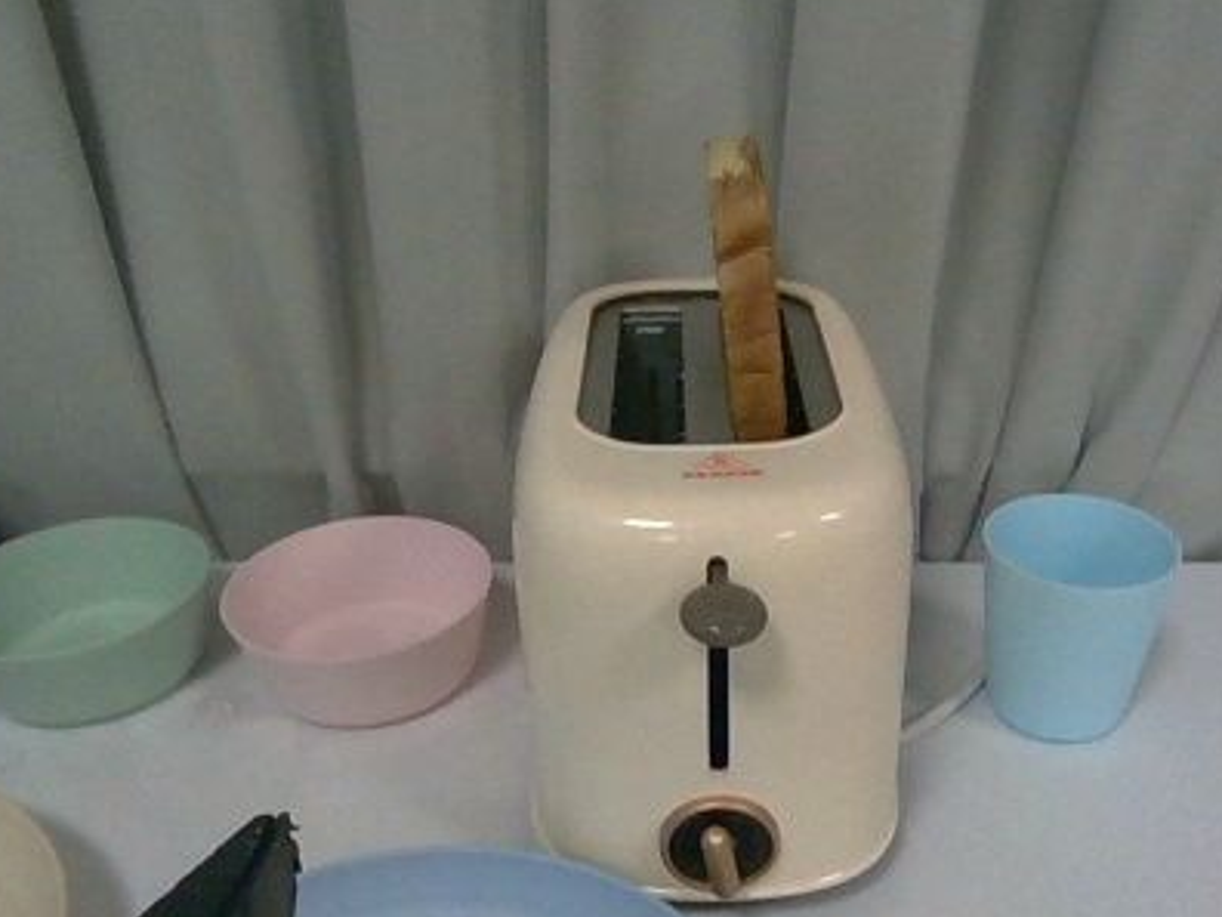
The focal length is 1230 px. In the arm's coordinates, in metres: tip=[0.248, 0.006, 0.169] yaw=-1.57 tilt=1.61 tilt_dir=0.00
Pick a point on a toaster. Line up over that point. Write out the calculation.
Toaster: at (621, 609)
Going straight down, the gripper lands: below the picture
Offset right in the picture ~ -0.022 m
Offset up in the picture ~ 0.239 m
Picture right, in the arm's axes = (cos(yaw), sin(yaw)) = (cos(-1.57), sin(-1.57)) = (0.001, -1.000)
Picture up, in the arm's axes = (-sin(yaw), cos(yaw)) = (1.000, 0.001)
Move = offset right * picture right + offset up * picture up = -0.022 * (0.001, -1.000) + 0.239 * (1.000, 0.001) = (0.239, 0.022) m
New position = tip + move = (0.248, 0.006) + (0.239, 0.022) = (0.487, 0.028) m
Distance to move = sqrt(0.239**2 + 0.022**2) = 0.240 m
Lined up before moving (within 0.02 m)? 0.240 >= 0.02, so no
